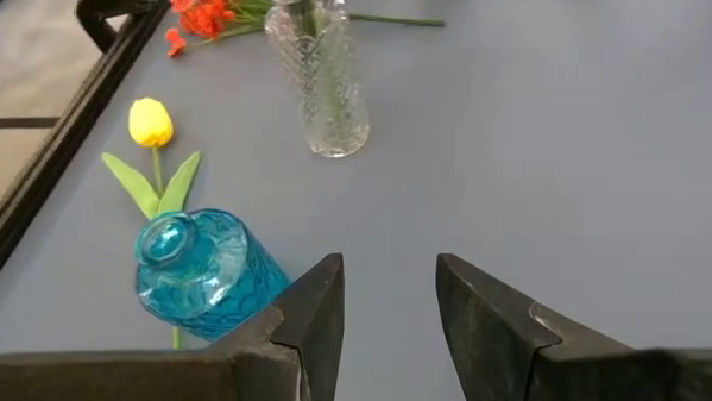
camera depth of the small blue vase located at (196, 274)	18.4 cm
Euclidean distance the spot at (624, 274) to the small blue vase located at (196, 274)	25.1 cm
the spot at (529, 238)–the spot at (171, 298) distance	22.1 cm
shallower of the spot at (265, 96) and the spot at (508, 269)	the spot at (508, 269)
distant one of the spot at (171, 298), the spot at (705, 332)	the spot at (705, 332)
the spot at (560, 282) camera depth	24.2 cm
the spot at (560, 282) to the spot at (265, 96) straight line	29.9 cm
the spot at (529, 238) depth from viewpoint	26.1 cm
